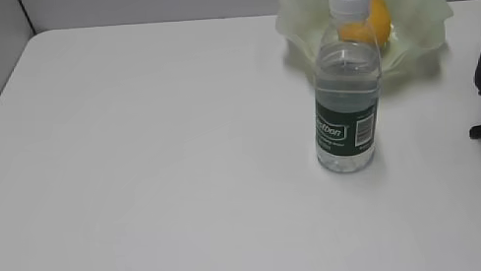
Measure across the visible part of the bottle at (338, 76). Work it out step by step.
Actual size ≈ 5.6 cm
Edges: (315, 76), (381, 76)
Size in pixels = 381 - 315 = 66 px
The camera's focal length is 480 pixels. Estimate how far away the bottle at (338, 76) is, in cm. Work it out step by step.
Depth = focal length · actual size / size in pixels = 480 · 5.6 / 66 = 40.7 cm
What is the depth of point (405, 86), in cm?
56.7
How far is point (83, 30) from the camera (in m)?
0.659
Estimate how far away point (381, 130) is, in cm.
51.6
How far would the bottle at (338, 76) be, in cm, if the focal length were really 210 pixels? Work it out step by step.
Depth = focal length · actual size / size in pixels = 210 · 5.6 / 66 = 17.8 cm
